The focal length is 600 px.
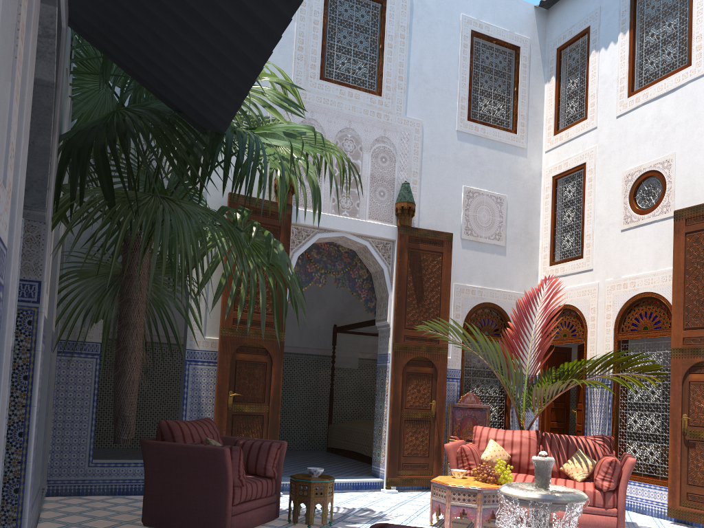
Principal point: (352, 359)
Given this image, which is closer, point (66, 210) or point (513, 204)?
point (66, 210)

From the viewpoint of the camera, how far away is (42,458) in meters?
3.70

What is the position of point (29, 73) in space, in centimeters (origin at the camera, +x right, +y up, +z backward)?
(-78, 69, -145)

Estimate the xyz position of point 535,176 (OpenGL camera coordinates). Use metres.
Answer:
(2.01, 1.99, -6.57)

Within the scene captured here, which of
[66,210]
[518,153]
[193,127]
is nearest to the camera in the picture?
[66,210]

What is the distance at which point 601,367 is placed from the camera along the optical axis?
15.2ft

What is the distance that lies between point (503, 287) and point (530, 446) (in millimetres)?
2103

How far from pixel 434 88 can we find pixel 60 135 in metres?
4.10

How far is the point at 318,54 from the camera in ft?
18.2

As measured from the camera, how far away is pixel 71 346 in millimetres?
4623

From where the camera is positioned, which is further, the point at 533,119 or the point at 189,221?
the point at 533,119

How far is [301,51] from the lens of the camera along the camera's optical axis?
18.0 ft

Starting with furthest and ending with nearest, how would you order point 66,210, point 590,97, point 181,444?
point 590,97, point 181,444, point 66,210

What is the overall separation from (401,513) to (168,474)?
71.9 inches

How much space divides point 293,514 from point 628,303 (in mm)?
3565

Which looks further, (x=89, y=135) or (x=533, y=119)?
(x=533, y=119)

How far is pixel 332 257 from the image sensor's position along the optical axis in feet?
19.2

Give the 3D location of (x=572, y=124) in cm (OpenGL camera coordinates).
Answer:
(228, 243, -624)

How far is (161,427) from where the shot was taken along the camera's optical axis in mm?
3786

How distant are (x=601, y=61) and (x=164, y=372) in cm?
595

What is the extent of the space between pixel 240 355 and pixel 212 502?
175cm

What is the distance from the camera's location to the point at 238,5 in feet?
6.85

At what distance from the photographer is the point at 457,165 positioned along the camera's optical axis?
6151 mm
